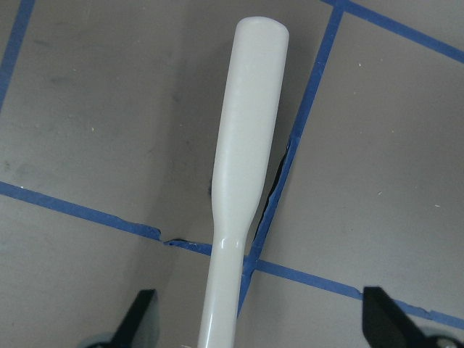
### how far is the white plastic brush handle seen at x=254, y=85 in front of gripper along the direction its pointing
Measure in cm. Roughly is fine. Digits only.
9

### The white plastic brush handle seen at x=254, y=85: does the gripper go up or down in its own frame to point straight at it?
up

